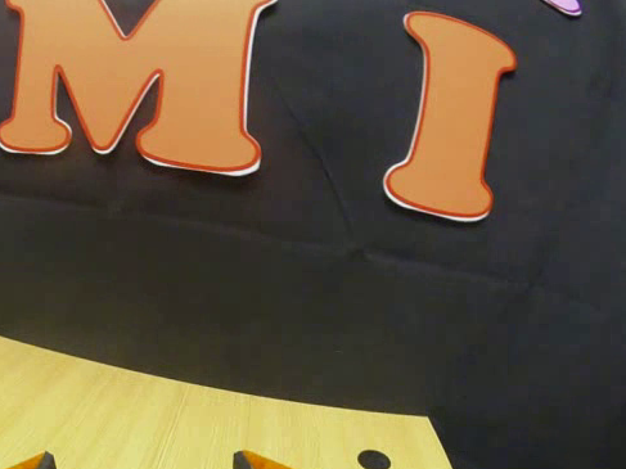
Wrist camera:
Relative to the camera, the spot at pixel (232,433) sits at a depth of 0.495 m.
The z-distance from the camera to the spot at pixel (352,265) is 0.527 m.
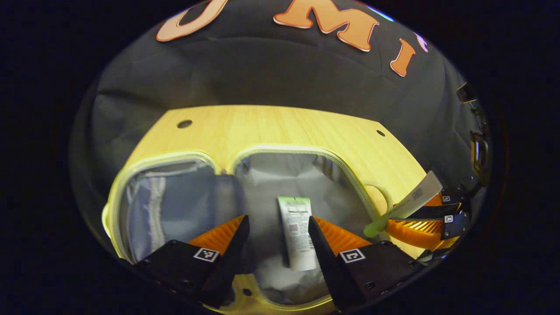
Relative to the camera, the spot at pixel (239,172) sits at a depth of 0.238 m.
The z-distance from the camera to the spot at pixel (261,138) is 0.379 m.
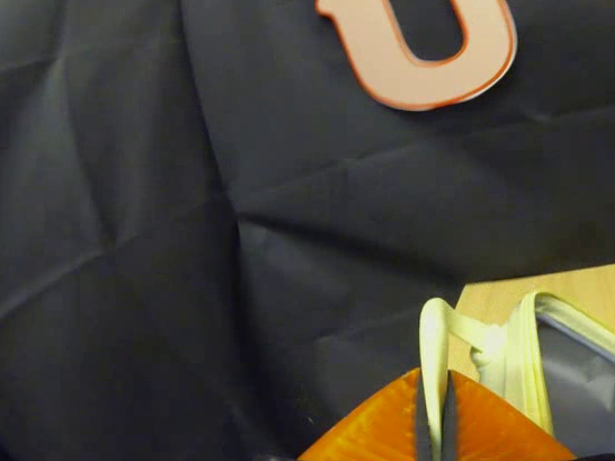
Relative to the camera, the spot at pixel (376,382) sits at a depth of 0.781 m.
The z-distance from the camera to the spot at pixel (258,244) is 0.794 m.
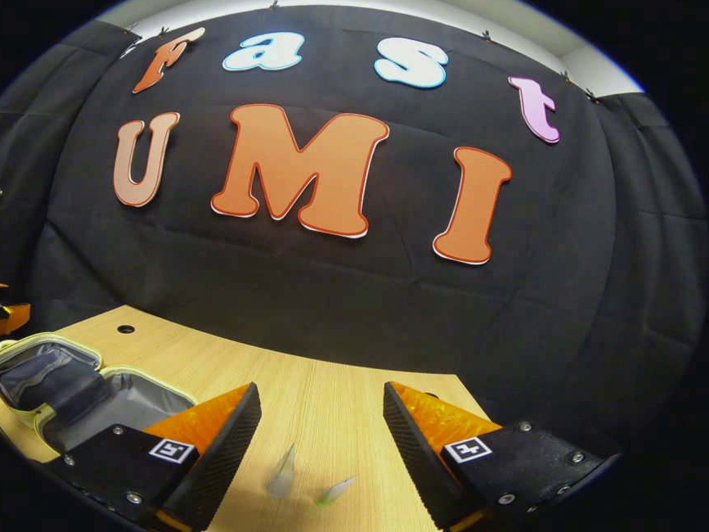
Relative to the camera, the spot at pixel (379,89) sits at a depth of 0.476 m.
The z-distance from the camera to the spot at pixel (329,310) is 0.593 m.
